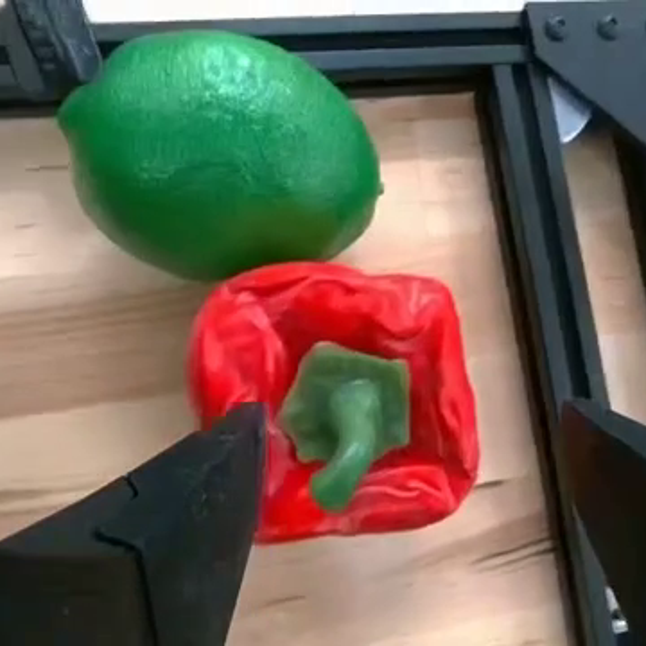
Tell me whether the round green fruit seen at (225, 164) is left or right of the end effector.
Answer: left
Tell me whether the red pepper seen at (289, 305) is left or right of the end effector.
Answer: left
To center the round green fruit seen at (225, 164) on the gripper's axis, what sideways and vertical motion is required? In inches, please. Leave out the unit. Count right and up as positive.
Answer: [-1.8, 1.7]
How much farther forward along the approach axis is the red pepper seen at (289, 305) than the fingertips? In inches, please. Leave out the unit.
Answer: 1.1
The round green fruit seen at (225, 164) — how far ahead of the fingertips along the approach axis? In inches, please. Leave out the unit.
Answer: 2.1
